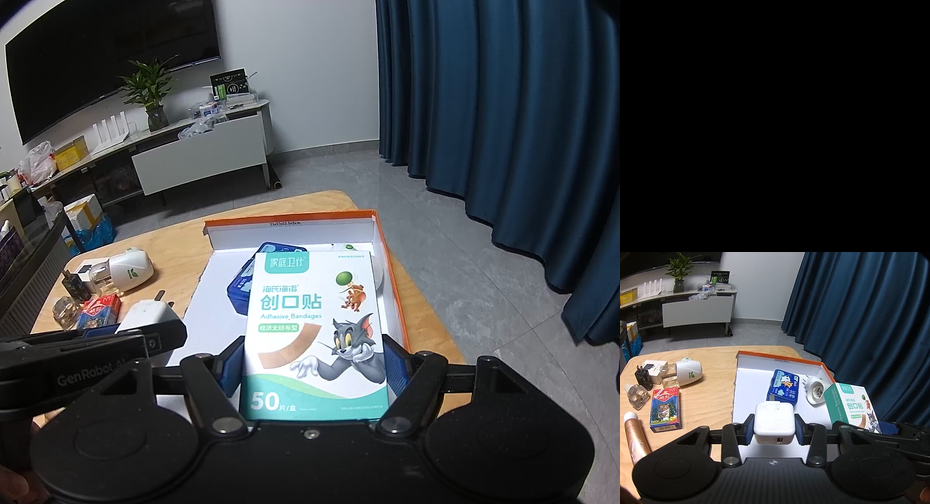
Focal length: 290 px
how far away is the green-and-white bandage box located at (316, 329) from the camera in this shot
Answer:
12.9 cm
Quick one: depth of the surface at (406, 47)?
Answer:
108.3 cm
Which object, the surface at (290, 360) or the surface at (446, 186), has more distance to the camera?
Answer:
The surface at (446, 186)
The surface at (303, 255) closer than the surface at (422, 152)? Yes or no?
Answer:
Yes
Give the depth of the surface at (511, 351) relative to the camera.
Answer:
62.0 cm
What depth does the camera see the surface at (403, 70) at?
Answer:
117.3 cm
The surface at (422, 152) from the green-and-white bandage box located at (316, 329), distance?
Answer:
145.4 cm
